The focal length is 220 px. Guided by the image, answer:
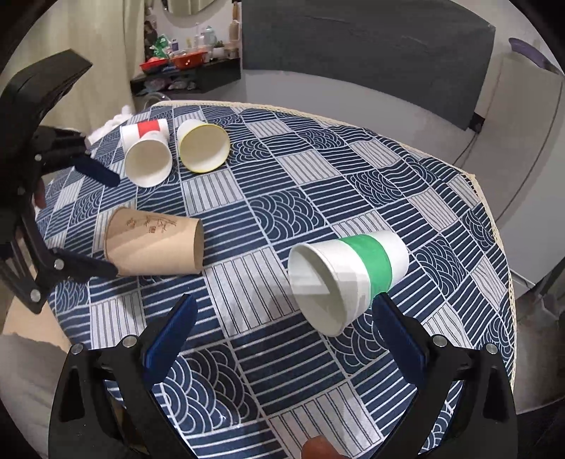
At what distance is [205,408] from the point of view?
124 mm

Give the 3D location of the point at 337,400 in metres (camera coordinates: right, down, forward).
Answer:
(0.045, 0.133, 0.134)

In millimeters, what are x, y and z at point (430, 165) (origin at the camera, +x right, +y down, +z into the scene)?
(298, -141, 344)

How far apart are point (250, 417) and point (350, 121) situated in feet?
3.611

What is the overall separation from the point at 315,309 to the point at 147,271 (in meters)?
0.153

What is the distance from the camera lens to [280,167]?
12.18 inches

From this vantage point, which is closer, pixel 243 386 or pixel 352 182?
pixel 243 386

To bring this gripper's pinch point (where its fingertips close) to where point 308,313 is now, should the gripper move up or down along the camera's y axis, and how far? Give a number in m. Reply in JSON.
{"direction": "down", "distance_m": 0.031}

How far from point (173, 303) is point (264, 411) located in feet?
0.409

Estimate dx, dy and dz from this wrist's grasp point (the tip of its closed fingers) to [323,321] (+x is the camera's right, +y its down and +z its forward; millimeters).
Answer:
(33, 32, 33)

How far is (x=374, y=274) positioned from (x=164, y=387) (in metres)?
0.193

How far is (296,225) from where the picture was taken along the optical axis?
0.797 ft

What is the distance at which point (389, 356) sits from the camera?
0.156 meters

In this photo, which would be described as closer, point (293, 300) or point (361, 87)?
point (293, 300)

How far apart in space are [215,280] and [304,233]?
10.7 cm

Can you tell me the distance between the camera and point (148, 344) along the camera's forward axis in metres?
0.065

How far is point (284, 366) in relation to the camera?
6.03 inches

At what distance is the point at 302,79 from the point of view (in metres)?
0.840

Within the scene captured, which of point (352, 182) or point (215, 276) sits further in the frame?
point (352, 182)

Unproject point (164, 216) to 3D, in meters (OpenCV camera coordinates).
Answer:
(-0.103, -0.017, 0.172)

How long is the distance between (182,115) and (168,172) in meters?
0.282

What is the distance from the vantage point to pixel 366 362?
0.154m

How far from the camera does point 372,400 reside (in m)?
0.132

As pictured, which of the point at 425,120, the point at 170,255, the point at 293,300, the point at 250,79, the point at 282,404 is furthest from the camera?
the point at 250,79

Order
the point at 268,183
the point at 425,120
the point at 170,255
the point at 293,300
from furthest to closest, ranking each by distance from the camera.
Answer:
the point at 425,120
the point at 268,183
the point at 293,300
the point at 170,255

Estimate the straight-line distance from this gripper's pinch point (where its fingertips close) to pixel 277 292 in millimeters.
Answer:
67

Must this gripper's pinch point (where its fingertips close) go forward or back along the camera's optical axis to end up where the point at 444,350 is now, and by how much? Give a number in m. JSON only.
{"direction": "back", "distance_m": 0.074}
